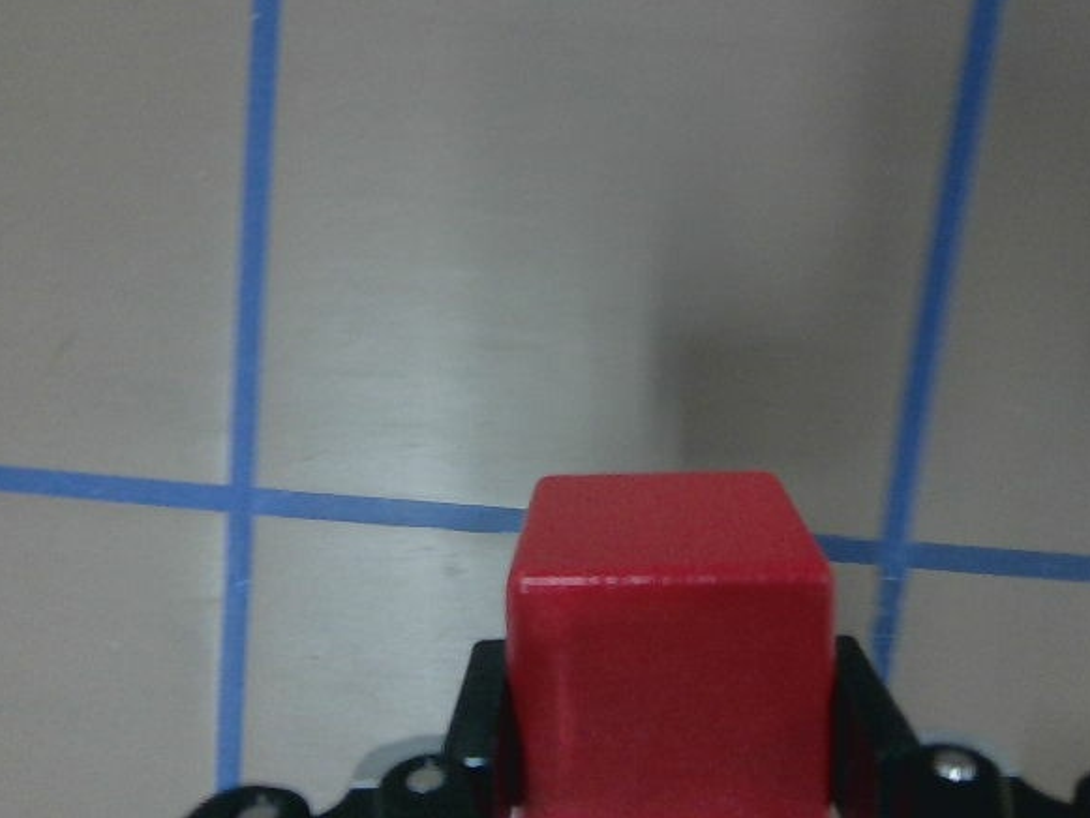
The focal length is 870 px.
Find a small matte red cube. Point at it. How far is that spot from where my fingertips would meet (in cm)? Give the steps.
Where the fingertips would meet: pixel (661, 685), depth ≈ 16.0 cm
Small matte red cube: pixel (670, 646), depth ≈ 13.3 cm
Forward = object depth - fingertip depth = 13.3 - 16.0 = -2.7 cm
Right of the fingertips ≈ -0.1 cm
Down from the fingertips ≈ -1.6 cm
Distance = √(forward² + right² + down²) = √((-2.7)² + (-0.1)² + (-1.6)²) = 3.1 cm
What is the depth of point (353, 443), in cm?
31.4
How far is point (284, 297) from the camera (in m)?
0.31
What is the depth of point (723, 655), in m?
0.13
